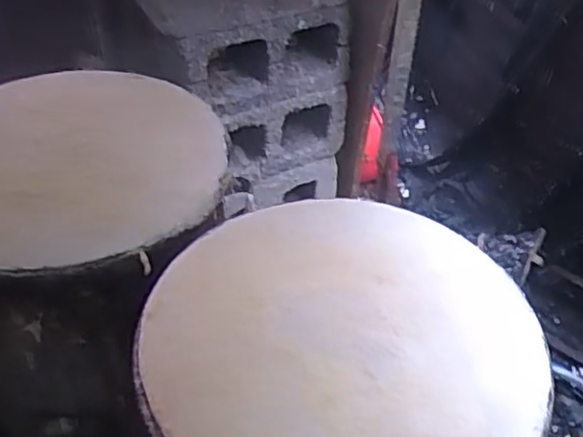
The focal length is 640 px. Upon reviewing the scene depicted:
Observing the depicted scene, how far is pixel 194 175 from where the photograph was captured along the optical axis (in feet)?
2.60

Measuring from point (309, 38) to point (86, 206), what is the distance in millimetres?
756

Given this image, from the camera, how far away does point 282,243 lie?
704 millimetres

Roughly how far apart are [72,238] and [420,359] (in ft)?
1.27

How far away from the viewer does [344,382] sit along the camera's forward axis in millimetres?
569

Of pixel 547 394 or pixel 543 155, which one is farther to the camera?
pixel 543 155

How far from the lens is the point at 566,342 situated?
60.70 inches

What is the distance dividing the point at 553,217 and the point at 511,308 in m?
0.99

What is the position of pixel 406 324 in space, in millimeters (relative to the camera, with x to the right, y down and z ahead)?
(112, 102, 623)

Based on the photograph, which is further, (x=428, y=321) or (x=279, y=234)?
(x=279, y=234)

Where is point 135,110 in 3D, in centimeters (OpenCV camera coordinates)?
(-21.1, -14.7, 88.1)

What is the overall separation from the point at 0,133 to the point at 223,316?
0.41 m

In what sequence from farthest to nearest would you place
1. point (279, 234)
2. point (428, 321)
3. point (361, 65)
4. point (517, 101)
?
point (517, 101), point (361, 65), point (279, 234), point (428, 321)

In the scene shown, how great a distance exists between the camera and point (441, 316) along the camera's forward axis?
0.64m

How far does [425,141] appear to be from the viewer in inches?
87.68

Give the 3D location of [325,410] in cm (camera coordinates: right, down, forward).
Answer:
(2.9, 16.0, 55.2)

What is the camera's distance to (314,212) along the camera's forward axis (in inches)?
29.80

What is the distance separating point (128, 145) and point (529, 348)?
0.53m

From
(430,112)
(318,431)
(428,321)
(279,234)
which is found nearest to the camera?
(318,431)

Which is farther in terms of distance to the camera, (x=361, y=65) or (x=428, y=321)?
(x=361, y=65)

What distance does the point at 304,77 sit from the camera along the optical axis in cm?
135.0

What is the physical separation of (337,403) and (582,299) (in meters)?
1.23

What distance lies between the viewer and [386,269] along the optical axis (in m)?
0.67
